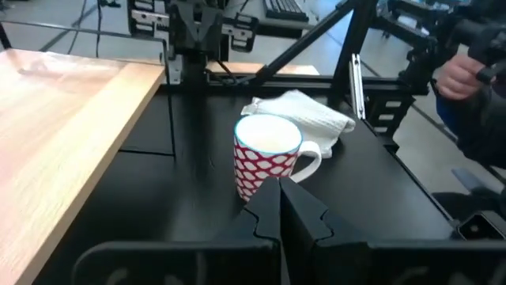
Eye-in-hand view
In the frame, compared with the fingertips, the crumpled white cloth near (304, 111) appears higher.
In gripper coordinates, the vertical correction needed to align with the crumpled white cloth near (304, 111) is 5.0 cm down.
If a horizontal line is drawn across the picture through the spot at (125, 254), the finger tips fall above it.
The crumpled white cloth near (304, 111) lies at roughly 48.6 cm from the camera.
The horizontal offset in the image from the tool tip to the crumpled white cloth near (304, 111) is 8.3 cm right.
